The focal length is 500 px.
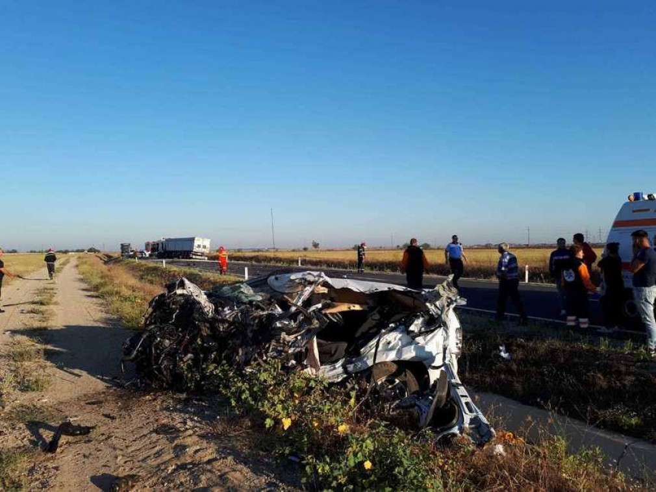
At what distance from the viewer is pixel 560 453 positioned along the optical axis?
13.7 feet

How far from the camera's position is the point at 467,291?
17969 mm

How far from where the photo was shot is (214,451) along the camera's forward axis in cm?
436

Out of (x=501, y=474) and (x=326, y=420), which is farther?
(x=326, y=420)

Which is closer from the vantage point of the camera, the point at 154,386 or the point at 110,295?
the point at 154,386

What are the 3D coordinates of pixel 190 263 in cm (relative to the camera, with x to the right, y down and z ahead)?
(-1439, 187, 5216)

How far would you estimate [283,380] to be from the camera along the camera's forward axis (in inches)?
206

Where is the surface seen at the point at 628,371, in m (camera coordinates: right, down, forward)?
(4.13, 1.73, 6.84)

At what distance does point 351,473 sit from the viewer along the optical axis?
361 centimetres

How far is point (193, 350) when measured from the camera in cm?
616

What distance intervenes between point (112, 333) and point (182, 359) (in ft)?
19.9

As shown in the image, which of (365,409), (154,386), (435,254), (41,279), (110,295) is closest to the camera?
(365,409)

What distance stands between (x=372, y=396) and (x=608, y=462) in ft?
7.82

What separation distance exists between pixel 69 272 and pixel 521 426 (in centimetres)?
4661

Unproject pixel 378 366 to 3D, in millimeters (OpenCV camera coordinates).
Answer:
(562, 1344, 5555)

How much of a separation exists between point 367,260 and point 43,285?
2480cm

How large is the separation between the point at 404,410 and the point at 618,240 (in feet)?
23.6

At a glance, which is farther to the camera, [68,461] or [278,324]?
[278,324]

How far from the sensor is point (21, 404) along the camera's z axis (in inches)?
240

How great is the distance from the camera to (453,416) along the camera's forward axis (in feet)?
15.3

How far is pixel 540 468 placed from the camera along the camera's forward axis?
379 cm

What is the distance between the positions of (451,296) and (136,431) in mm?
3712

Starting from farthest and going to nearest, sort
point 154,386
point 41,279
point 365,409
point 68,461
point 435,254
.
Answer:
point 435,254, point 41,279, point 154,386, point 365,409, point 68,461
